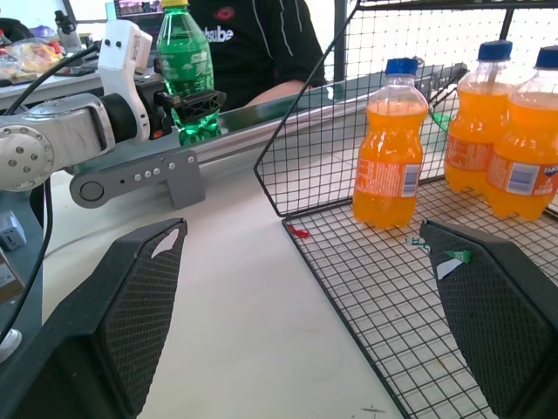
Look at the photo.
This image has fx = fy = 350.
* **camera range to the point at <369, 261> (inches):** 12.4
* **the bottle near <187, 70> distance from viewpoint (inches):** 15.5
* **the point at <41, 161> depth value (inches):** 11.3
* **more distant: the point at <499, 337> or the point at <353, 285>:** point at <353, 285>
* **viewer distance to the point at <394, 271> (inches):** 11.9
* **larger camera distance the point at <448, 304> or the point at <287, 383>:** point at <287, 383>
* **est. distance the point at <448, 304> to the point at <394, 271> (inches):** 8.9
